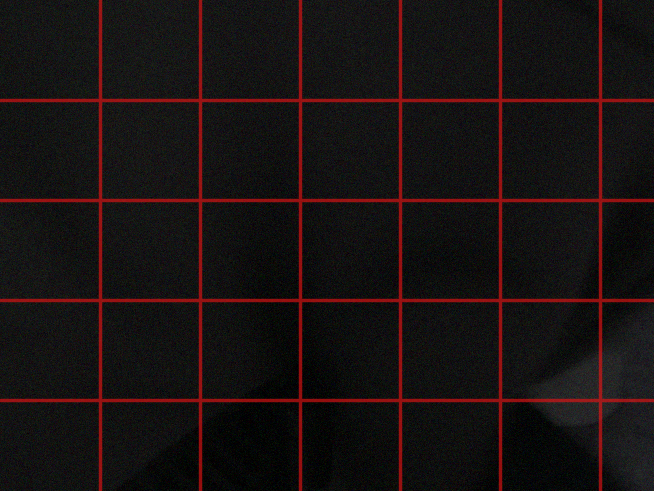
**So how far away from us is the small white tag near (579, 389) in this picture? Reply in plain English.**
15.1 cm, roughly.

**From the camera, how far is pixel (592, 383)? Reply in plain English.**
It's roughly 15.1 cm from the lens.

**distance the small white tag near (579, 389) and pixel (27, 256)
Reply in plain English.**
Around 10.0 cm.

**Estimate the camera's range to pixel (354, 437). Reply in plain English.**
13.1 cm from the camera.

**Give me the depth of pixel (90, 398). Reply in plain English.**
Approximately 13.8 cm.

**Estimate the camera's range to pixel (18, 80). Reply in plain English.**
Approximately 12.1 cm.

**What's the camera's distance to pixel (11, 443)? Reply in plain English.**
14.0 cm, roughly.

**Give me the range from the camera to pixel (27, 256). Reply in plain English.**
About 12.9 cm from the camera.

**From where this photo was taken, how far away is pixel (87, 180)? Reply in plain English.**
It's roughly 12.5 cm from the lens.

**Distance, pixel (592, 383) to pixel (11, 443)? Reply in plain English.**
approx 10.4 cm

